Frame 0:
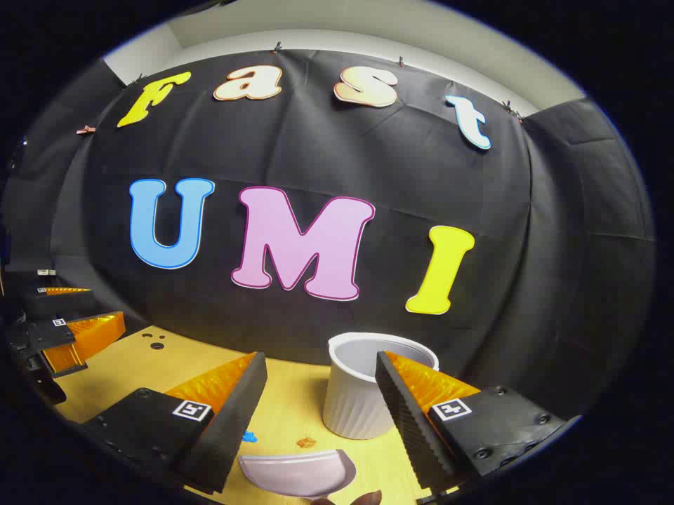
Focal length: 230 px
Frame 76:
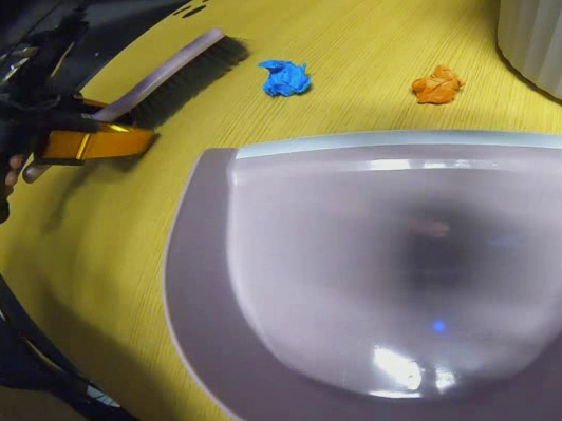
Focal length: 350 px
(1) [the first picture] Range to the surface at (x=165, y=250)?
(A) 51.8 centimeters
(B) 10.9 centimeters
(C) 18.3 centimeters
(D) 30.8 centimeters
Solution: A
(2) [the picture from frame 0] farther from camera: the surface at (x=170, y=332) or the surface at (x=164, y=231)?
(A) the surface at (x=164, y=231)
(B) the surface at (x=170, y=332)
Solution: B
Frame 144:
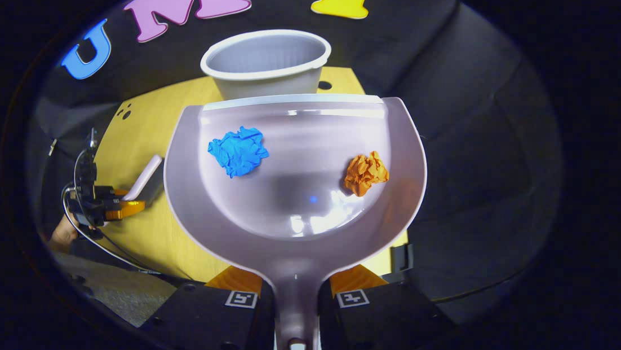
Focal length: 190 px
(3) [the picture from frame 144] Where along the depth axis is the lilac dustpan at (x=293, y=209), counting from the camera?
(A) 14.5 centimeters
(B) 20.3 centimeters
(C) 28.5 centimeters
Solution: A
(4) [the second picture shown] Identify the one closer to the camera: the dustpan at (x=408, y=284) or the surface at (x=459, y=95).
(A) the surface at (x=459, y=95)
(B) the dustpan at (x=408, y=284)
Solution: B
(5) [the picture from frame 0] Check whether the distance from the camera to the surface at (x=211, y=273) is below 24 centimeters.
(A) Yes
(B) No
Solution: B
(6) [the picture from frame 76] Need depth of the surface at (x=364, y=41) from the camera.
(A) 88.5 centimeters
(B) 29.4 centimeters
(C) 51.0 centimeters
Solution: B
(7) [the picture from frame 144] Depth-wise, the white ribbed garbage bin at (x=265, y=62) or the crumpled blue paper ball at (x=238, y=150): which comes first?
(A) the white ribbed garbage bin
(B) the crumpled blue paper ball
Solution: B
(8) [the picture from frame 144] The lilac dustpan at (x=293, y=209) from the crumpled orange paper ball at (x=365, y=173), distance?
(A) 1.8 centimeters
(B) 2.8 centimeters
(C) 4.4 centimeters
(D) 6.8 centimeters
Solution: D
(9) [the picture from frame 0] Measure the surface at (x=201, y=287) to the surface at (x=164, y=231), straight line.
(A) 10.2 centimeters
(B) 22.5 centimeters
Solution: B
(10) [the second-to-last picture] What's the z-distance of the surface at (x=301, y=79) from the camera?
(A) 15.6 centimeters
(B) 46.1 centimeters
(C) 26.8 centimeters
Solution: C
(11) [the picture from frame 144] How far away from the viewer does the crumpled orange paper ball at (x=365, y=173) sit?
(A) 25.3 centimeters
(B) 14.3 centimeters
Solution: B
